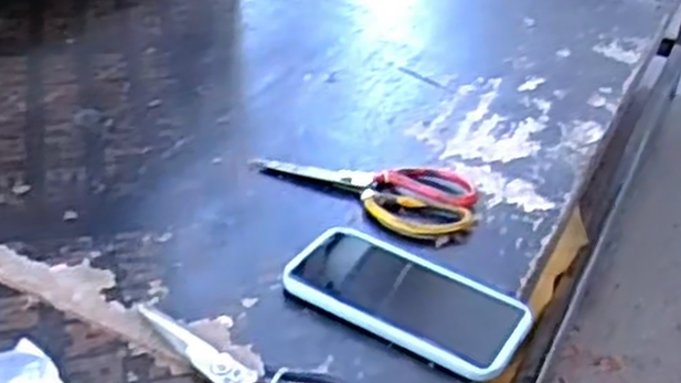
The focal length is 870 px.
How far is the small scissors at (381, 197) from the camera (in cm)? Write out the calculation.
Opposite edges: (256, 167), (464, 176)
Physical span across the view ≈ 18.0 cm
Span in the image = √((464 - 256)² + (176 - 167)²) = 208 px
Distance from the camera = focal length · physical span / span in the image = 870 · 18.0 / 208 = 75.3 cm
